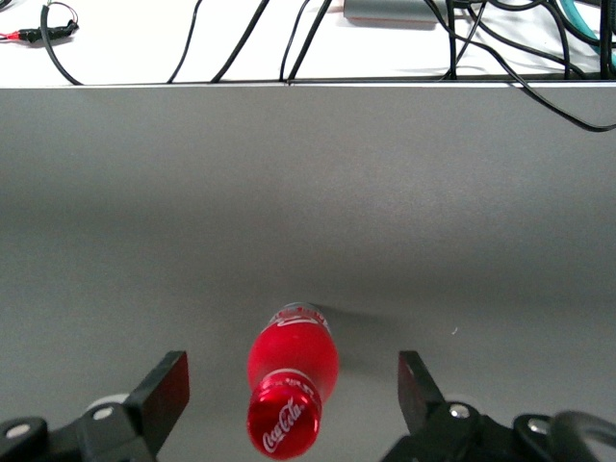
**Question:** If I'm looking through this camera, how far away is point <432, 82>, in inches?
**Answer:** around 13.6 in

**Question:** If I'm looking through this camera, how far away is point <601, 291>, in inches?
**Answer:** around 12.6 in

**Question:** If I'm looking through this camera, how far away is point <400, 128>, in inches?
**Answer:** around 13.1 in

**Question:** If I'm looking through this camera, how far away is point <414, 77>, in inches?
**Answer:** around 13.7 in

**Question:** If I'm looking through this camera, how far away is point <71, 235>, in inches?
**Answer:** around 12.5 in

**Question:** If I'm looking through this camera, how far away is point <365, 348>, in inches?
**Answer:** around 12.3 in

